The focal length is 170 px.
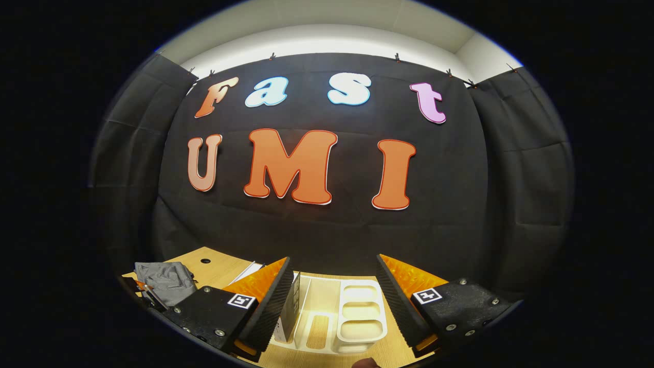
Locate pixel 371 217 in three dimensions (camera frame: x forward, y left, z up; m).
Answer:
(0.623, -0.176, -0.150)

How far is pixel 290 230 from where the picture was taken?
2.155 ft

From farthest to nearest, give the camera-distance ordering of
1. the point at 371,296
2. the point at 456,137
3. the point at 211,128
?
the point at 211,128 > the point at 456,137 > the point at 371,296

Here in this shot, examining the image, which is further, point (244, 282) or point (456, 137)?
point (456, 137)

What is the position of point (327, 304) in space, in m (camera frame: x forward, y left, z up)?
(0.356, 0.000, -0.398)

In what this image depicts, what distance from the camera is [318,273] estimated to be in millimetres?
664

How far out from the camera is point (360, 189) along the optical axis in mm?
621

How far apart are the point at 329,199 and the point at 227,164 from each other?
497 millimetres

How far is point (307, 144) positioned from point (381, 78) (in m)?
0.531

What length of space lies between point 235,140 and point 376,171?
2.073 ft

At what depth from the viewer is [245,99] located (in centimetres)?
65.4

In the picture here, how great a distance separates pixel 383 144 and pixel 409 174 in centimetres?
17.1

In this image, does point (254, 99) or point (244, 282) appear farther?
point (254, 99)

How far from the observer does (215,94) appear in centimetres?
67.6

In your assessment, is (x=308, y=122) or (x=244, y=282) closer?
(x=244, y=282)

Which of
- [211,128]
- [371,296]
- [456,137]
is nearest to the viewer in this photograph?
[371,296]

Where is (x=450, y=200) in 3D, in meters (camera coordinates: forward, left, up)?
(0.596, -0.567, -0.084)

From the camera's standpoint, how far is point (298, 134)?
633 mm

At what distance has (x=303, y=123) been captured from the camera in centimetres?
63.2

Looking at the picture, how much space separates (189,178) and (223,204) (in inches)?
12.68

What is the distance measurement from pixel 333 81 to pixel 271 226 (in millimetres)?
798

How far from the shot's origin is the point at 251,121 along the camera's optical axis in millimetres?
648

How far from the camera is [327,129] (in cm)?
62.4
